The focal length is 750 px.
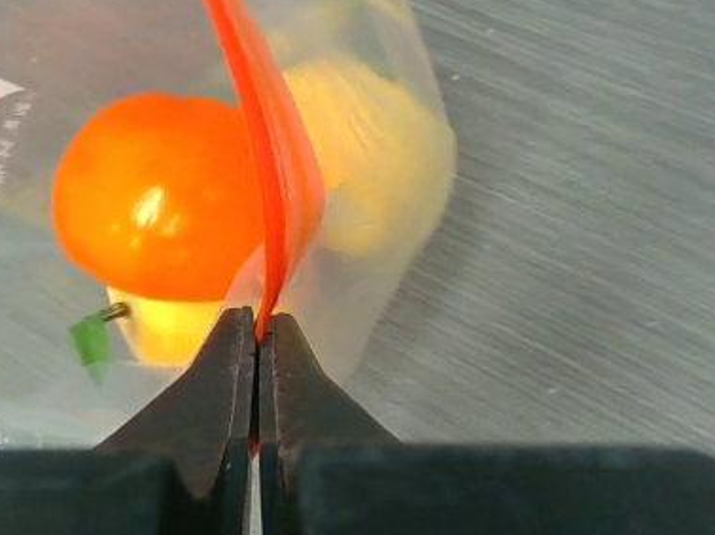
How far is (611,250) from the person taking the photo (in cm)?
32.6

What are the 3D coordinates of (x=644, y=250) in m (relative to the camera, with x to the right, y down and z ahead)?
(0.118, -0.007, 0.324)

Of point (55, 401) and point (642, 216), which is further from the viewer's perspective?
point (55, 401)

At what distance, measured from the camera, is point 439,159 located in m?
0.342

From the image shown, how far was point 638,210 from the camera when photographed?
0.327 metres

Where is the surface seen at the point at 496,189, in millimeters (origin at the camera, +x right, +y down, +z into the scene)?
(61, -35, 339)

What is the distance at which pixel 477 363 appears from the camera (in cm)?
32.7

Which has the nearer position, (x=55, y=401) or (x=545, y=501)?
(x=545, y=501)

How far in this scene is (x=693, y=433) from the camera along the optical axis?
1.012 feet

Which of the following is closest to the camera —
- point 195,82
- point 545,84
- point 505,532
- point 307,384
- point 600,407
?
point 505,532

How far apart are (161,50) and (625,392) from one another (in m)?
0.272

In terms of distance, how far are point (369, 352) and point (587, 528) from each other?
303 mm

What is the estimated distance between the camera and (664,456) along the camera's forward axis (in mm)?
37

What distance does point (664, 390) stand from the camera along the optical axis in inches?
12.32

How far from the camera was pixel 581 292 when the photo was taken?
1.067ft

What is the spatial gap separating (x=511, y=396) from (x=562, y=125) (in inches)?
4.75

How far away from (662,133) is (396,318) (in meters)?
0.138

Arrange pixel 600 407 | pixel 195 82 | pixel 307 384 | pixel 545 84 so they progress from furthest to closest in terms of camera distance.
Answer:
pixel 195 82 > pixel 545 84 > pixel 600 407 > pixel 307 384

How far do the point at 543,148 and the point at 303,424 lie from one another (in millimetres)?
274

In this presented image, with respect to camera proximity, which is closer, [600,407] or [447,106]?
[600,407]

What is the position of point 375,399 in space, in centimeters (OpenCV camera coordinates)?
(0.7, 5.8, 33.2)

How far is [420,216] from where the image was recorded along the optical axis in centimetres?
33.8

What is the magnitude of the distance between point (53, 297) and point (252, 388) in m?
0.296
